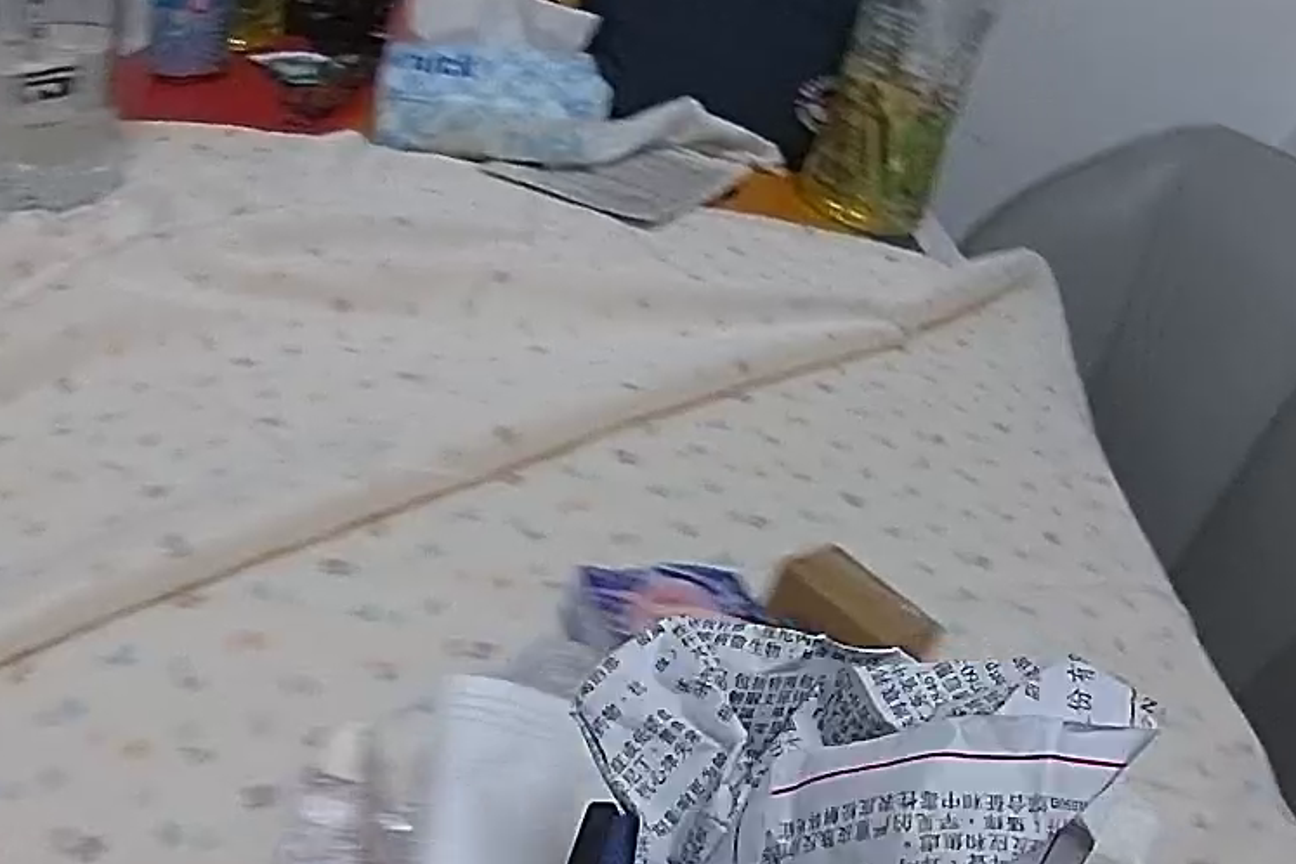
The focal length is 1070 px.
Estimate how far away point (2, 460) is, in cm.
29.2
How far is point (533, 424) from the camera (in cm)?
37.5
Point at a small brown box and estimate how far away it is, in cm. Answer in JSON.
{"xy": [821, 590], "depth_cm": 31.6}
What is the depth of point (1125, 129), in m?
1.084
